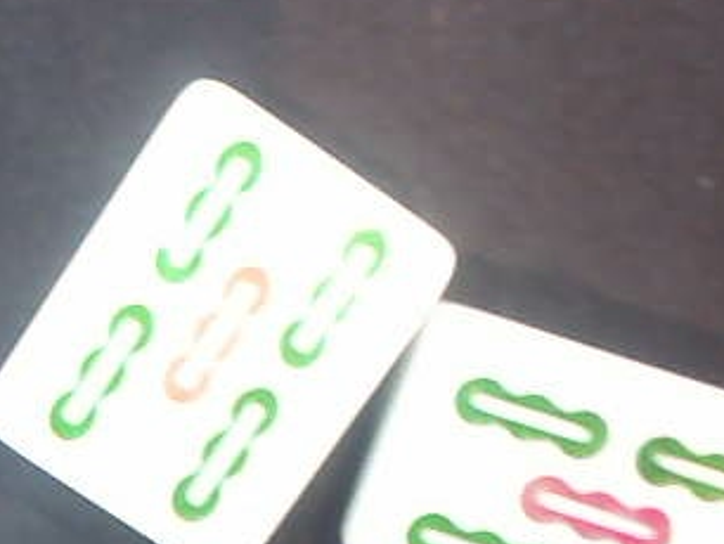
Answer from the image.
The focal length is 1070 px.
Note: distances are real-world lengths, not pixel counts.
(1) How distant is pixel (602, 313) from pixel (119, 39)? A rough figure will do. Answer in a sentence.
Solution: Taking depth into account, pixel (119, 39) and pixel (602, 313) are 7 cm apart.
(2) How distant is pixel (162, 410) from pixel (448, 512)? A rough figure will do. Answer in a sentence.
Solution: Taking depth into account, pixel (448, 512) and pixel (162, 410) are 3 cm apart.
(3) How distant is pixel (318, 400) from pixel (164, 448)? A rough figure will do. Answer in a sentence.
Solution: Taking depth into account, pixel (164, 448) and pixel (318, 400) are 2 cm apart.
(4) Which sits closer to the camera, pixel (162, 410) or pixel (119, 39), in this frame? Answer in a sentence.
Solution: The nearer to the camera, of pixel (162, 410) and pixel (119, 39), is pixel (162, 410).
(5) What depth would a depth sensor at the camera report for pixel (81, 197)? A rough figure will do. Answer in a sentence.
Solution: Seen from the camera, pixel (81, 197) lies at a depth of 13 cm.
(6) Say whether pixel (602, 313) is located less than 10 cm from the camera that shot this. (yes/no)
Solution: no
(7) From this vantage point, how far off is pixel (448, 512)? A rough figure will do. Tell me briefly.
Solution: The camera sees pixel (448, 512) at a depth of 12 cm.
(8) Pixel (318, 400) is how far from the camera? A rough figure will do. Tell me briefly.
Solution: Measured from the camera, pixel (318, 400) is 12 cm away.
